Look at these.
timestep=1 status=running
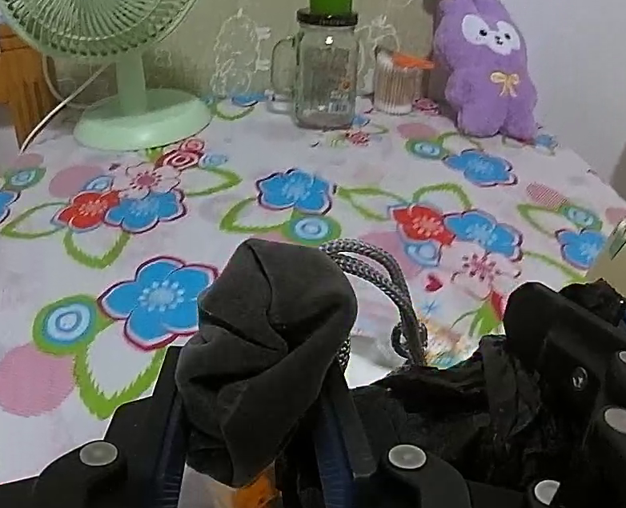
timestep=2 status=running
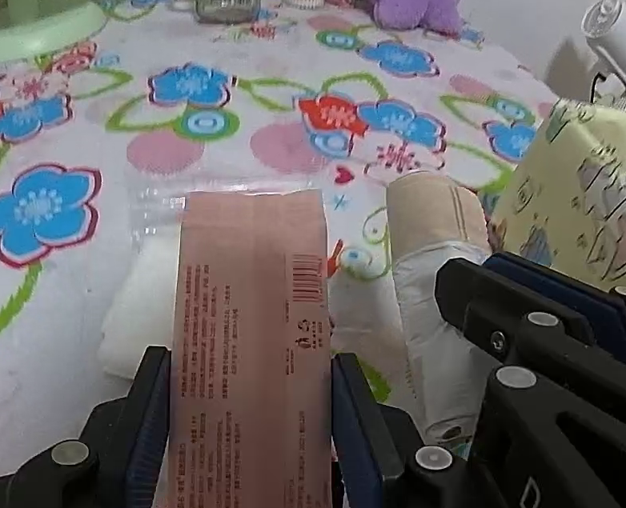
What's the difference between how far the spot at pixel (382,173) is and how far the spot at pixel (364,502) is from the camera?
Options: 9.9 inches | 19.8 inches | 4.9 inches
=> 9.9 inches
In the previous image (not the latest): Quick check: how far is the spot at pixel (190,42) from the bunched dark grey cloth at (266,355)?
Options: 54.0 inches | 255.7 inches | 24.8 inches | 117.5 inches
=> 24.8 inches
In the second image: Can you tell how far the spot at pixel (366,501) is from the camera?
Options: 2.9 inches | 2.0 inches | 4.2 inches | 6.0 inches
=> 2.9 inches
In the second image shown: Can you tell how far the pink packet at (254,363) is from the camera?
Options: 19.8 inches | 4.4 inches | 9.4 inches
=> 4.4 inches
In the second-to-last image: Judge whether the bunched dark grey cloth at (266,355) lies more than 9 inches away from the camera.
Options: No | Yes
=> No
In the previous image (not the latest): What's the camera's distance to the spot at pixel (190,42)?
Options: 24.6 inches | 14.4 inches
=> 24.6 inches
